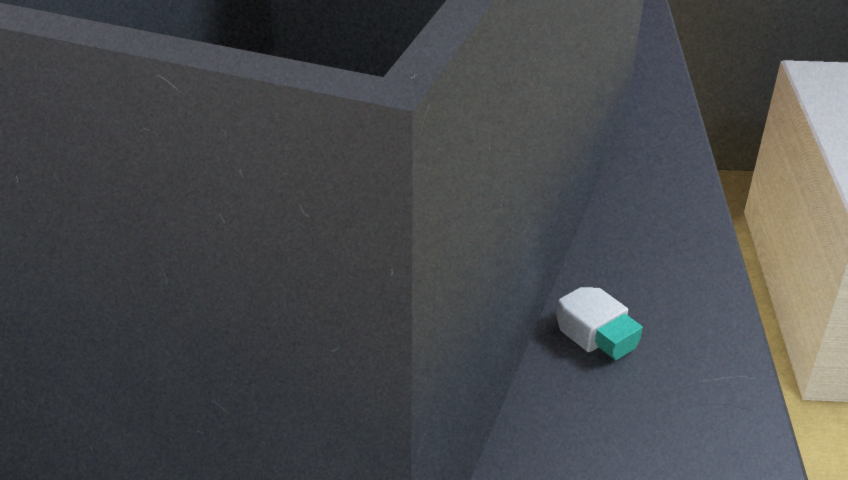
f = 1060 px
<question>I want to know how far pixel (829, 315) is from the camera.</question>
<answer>1468 mm</answer>
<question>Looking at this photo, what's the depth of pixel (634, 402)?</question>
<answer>374 mm</answer>
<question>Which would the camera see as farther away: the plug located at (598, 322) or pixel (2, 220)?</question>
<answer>The plug located at (598, 322)</answer>
